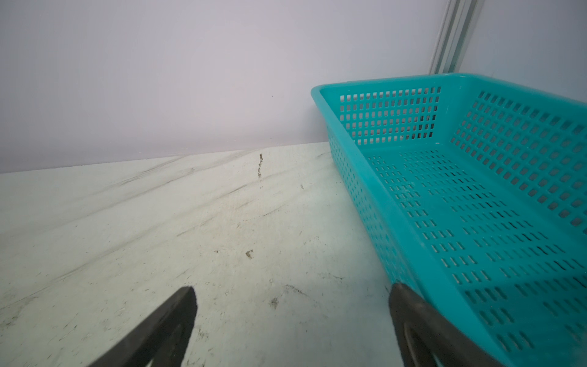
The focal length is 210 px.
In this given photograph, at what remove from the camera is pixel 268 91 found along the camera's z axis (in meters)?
0.374

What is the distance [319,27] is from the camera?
0.327m

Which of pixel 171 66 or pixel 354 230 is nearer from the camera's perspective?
pixel 354 230

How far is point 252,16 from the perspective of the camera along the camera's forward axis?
1.027 feet

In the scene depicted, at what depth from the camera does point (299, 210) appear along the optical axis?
26.7cm

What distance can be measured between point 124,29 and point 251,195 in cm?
30.4

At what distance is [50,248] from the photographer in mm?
242

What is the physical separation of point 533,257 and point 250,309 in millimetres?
268

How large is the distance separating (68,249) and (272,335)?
26.0 cm

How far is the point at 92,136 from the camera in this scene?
15.50 inches

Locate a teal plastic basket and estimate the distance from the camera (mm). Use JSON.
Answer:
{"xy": [349, 143], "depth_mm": 172}

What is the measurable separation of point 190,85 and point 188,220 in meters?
0.226

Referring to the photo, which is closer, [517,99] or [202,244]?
[202,244]

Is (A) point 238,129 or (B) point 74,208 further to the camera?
(A) point 238,129

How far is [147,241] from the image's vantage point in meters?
0.243

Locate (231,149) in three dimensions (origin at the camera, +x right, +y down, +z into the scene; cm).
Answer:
(-12.1, -5.5, 42.9)

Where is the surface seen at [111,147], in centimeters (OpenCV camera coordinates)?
(-35.4, -5.5, 40.9)

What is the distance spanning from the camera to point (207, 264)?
0.707 feet
